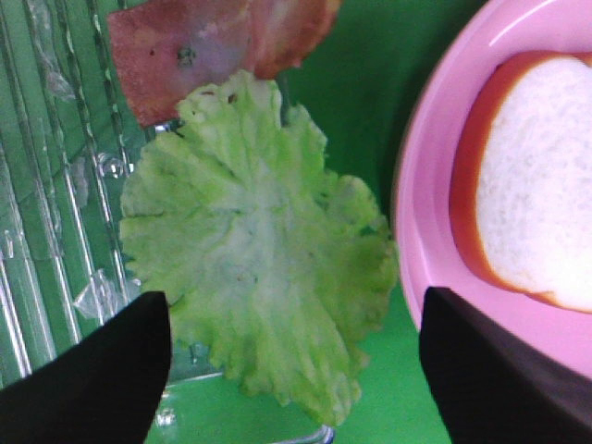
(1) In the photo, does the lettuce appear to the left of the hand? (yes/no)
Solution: Yes.
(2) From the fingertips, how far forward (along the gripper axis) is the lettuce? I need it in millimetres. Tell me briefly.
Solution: 43mm from the fingertips.
